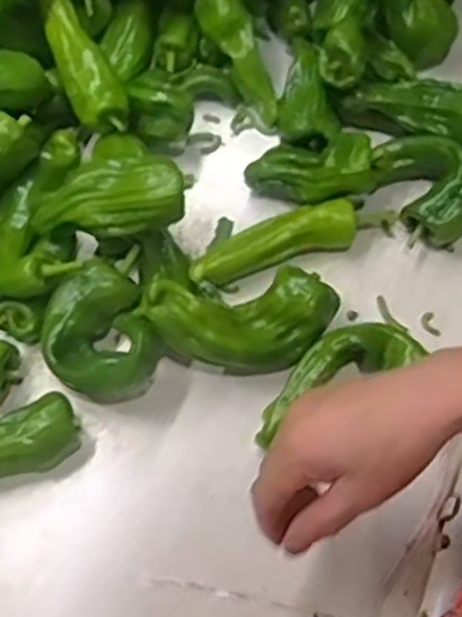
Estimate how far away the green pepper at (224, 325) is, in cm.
52.6
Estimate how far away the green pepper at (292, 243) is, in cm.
56.9
